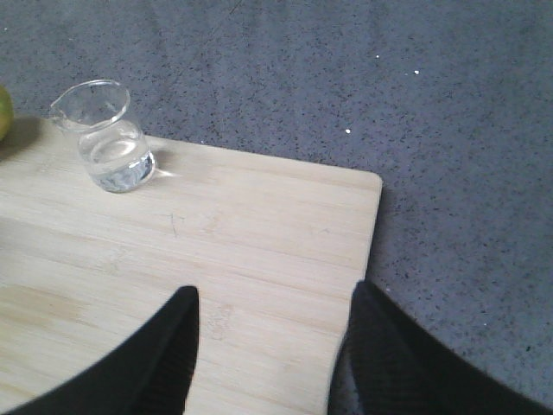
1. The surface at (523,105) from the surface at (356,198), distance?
Best guess: 18.5 centimeters.
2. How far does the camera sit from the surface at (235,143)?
I'd say 34.7 centimeters.
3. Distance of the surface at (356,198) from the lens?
It's roughly 27.6 centimeters from the lens.
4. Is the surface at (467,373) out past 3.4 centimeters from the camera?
Yes.
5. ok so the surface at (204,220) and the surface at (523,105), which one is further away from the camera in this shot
Probably the surface at (523,105).
